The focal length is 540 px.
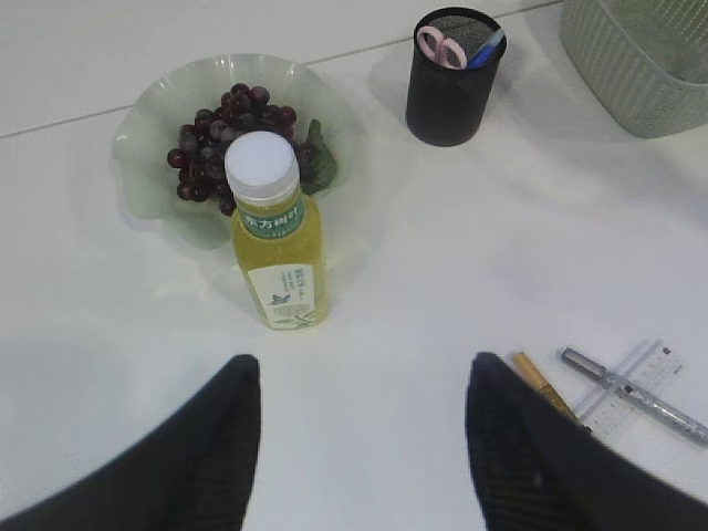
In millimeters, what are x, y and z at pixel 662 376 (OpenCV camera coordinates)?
(250, 105, 446)

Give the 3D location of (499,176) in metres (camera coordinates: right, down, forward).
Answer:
(0.145, -0.071, 0.547)

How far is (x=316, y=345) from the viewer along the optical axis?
462 mm

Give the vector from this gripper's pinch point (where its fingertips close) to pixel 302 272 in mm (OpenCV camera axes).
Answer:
(-38, -15, 250)

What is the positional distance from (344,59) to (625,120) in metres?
0.307

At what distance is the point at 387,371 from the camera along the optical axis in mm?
452

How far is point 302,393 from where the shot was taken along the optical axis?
443 millimetres

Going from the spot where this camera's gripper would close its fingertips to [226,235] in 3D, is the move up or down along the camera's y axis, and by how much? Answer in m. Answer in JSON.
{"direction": "up", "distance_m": 0.043}

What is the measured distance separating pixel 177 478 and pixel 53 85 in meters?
0.644

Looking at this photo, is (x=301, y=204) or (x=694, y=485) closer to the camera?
(x=301, y=204)

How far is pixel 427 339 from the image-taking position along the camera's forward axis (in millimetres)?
466

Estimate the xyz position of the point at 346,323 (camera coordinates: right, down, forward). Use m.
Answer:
(-0.007, 0.066, 0.472)

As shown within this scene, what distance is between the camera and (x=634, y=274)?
496 millimetres

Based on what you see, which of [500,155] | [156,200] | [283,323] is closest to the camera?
[283,323]

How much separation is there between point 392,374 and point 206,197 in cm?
23.1

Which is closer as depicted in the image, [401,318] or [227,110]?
[401,318]

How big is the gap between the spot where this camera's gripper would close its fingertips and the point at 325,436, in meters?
0.328

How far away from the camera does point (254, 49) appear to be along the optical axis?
62.9 centimetres

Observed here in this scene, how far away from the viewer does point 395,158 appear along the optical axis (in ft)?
1.829

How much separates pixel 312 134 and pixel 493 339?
243 millimetres

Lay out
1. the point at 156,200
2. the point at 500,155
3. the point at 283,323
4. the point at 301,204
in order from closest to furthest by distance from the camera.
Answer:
the point at 301,204, the point at 283,323, the point at 156,200, the point at 500,155

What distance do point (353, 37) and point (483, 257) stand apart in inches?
12.32

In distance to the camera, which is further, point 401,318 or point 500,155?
point 500,155

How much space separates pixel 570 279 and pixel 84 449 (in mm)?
427

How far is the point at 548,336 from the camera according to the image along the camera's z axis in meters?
0.468

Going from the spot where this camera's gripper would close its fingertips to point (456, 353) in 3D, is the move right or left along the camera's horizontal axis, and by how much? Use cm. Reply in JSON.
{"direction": "right", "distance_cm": 8.4}

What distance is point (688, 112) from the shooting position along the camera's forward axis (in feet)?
1.714
